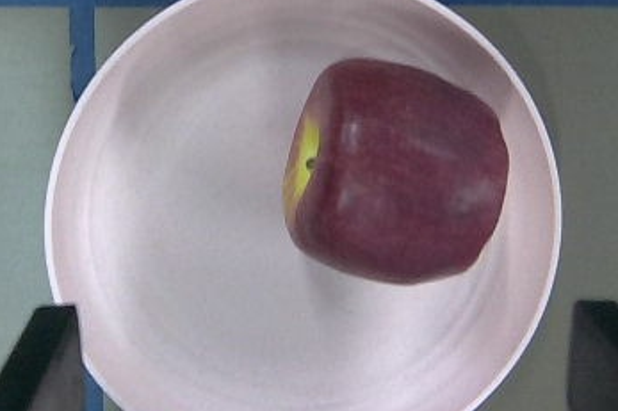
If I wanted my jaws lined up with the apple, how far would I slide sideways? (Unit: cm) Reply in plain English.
2.7 cm to the right to line up with the apple.
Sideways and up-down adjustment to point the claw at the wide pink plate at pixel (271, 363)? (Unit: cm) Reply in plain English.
About 1.2 cm to the left and 9.8 cm down.
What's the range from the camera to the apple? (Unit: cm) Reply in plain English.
Somewhere near 25.9 cm.
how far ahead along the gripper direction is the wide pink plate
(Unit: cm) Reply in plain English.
17.0 cm in the pointing direction.
